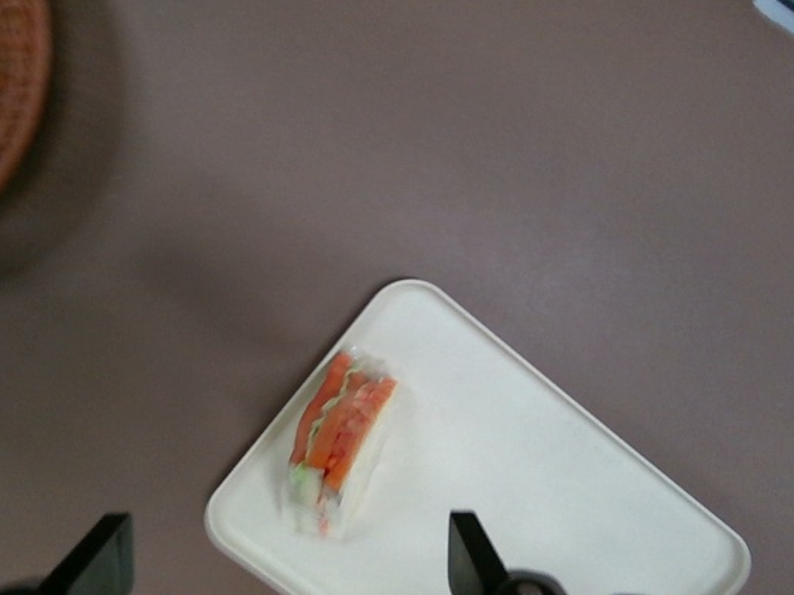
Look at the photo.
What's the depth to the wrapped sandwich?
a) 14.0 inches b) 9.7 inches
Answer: a
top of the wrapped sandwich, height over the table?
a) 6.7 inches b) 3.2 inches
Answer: b
